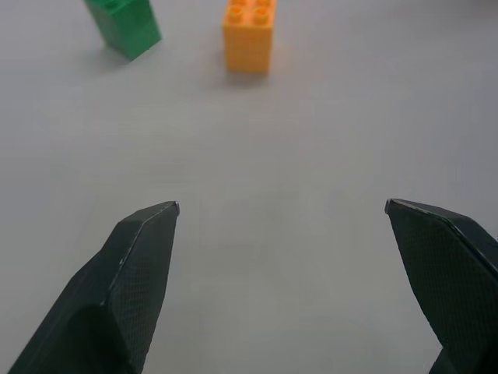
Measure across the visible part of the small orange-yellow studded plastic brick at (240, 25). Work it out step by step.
True size ≈ 2.9 cm
Endpoints: (222, 25), (273, 25)
Apparent size = 273 − 222 = 51 px
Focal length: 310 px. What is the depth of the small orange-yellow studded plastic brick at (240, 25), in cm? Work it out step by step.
Distance from the camera = focal length × true size ÷ apparent size = 310 × 2.9 ÷ 51 = 17.6 cm
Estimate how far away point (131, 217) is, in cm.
8.1
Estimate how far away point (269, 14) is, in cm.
17.7
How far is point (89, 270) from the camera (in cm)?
6.2
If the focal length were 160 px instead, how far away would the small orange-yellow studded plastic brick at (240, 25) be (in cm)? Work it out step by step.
Distance from the camera = focal length × true size ÷ apparent size = 160 × 2.9 ÷ 51 = 9.1 cm
